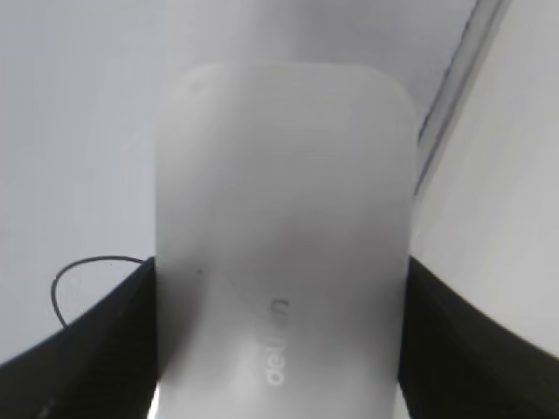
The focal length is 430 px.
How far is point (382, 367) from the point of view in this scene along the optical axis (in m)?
0.104

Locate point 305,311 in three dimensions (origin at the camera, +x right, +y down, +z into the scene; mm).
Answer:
(6, 27, 100)

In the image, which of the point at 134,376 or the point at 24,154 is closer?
the point at 134,376

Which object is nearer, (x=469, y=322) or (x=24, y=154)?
(x=469, y=322)

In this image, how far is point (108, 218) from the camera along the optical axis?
26.7cm

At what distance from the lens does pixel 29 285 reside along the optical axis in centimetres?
27.3

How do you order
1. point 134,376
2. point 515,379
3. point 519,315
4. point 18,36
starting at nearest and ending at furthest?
1. point 515,379
2. point 134,376
3. point 18,36
4. point 519,315

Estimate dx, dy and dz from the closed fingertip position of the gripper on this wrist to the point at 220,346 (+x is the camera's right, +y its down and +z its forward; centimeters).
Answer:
(-1.3, 1.1, -2.0)

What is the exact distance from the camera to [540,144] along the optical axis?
0.914 feet

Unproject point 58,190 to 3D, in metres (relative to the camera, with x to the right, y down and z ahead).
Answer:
(-0.135, -0.002, 0.261)

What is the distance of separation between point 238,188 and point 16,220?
0.226 metres

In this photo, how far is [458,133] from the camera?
275 millimetres

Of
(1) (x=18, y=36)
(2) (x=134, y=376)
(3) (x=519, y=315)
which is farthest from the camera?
(3) (x=519, y=315)

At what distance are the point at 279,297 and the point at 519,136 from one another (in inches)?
9.53

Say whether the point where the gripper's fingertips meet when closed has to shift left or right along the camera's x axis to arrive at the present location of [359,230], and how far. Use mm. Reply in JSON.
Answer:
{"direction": "right", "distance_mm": 19}

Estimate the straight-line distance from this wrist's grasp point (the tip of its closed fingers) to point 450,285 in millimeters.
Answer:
214

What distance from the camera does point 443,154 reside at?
10.90 inches

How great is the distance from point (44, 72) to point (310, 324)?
0.228m

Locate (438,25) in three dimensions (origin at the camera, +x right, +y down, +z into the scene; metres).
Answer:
(0.092, -0.098, 0.253)

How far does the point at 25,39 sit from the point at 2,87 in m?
0.031

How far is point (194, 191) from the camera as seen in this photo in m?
0.098

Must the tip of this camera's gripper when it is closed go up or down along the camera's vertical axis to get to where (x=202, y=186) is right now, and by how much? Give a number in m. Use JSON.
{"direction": "up", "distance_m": 0.027}

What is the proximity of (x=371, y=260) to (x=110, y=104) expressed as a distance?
0.678ft

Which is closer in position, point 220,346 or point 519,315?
point 220,346

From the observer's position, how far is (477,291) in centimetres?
29.8

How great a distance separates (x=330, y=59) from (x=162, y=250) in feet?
0.618

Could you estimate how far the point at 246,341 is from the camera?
0.330 feet
